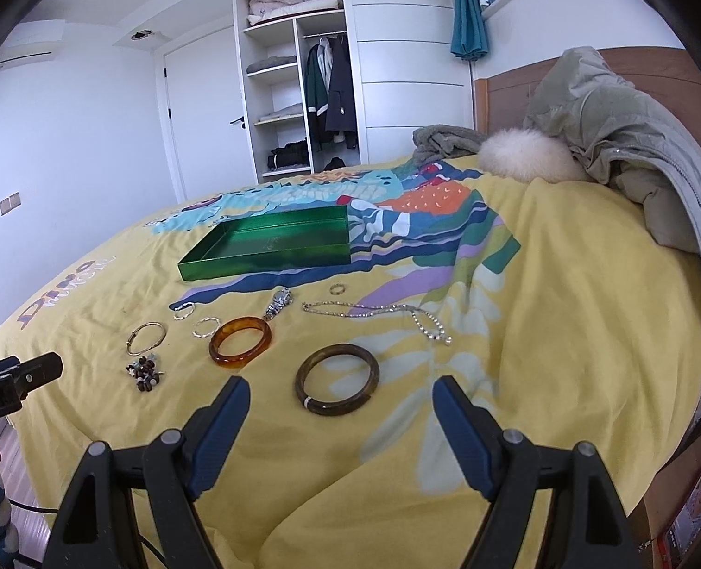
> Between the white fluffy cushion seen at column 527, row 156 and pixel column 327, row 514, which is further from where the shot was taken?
white fluffy cushion seen at column 527, row 156
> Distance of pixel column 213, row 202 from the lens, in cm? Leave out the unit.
103.3
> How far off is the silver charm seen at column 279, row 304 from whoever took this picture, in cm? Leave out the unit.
36.3
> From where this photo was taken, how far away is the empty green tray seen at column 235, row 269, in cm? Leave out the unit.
43.6
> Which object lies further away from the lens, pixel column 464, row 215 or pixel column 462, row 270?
pixel column 464, row 215
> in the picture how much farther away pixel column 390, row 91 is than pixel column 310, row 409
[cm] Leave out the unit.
120.5
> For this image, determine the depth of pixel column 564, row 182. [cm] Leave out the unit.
37.0
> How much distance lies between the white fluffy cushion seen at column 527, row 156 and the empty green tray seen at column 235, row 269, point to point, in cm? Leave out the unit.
57.3
